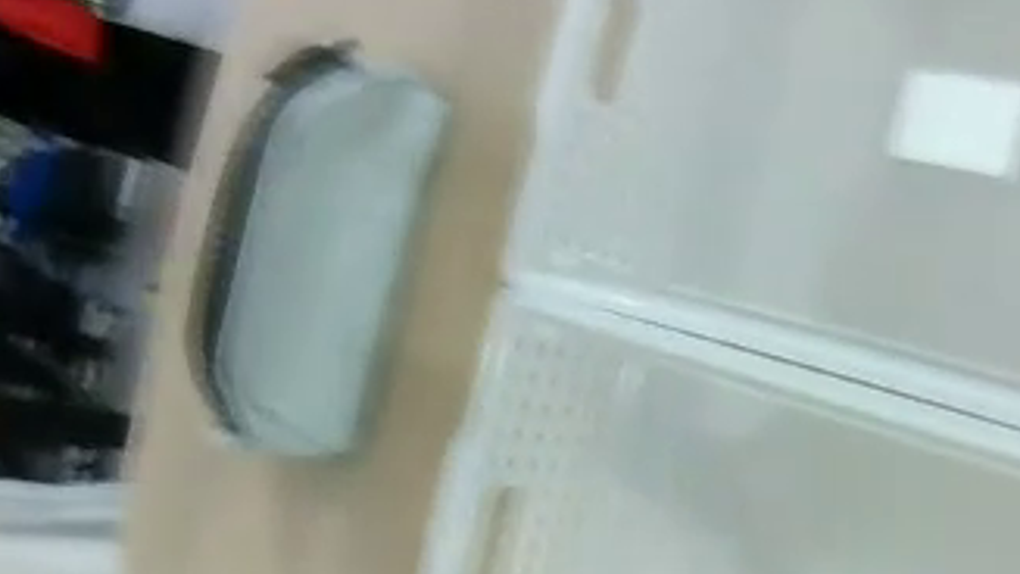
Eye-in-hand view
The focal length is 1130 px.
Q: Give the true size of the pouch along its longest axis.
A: 0.210m
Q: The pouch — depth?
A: 0.584m
